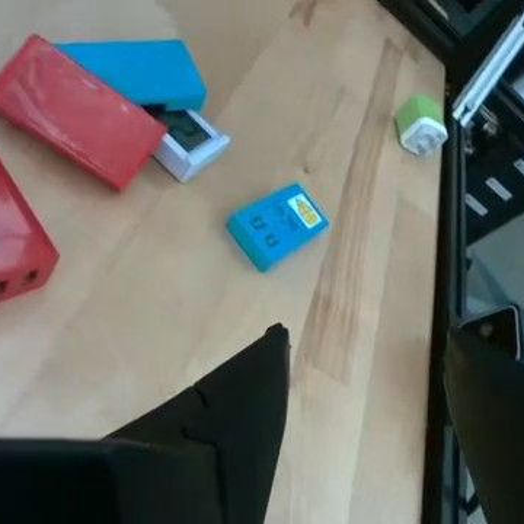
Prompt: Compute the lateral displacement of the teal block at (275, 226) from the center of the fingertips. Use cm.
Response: Left: 3.5 centimeters.

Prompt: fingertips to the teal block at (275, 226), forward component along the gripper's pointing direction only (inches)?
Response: Approximately 5.7 inches.

